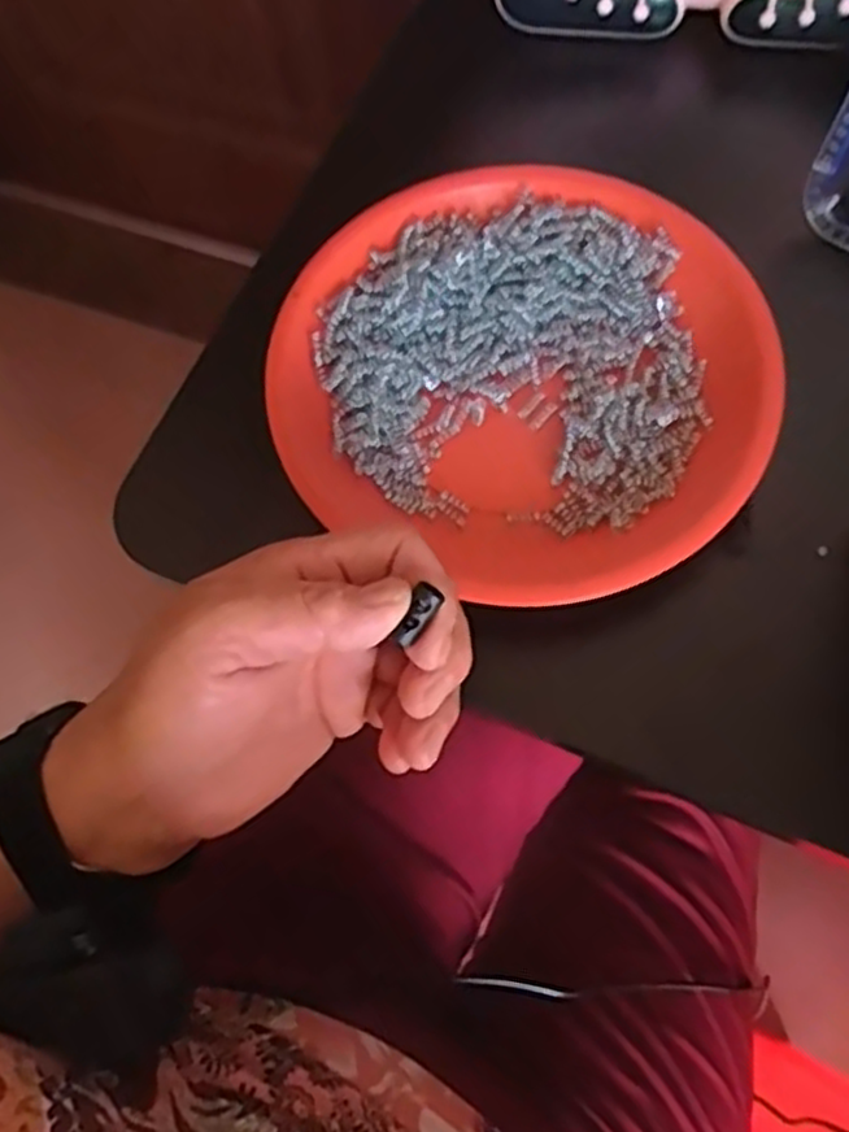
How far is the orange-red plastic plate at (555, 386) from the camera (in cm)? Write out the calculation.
Endpoints: (264, 386), (785, 386)
True size ≈ 21.1 cm
Size in the image = 785 - 264 = 521 px
Focal length ≈ 890 px
Depth = focal length · true size / size in the image = 890 · 21.1 / 521 = 36.0 cm
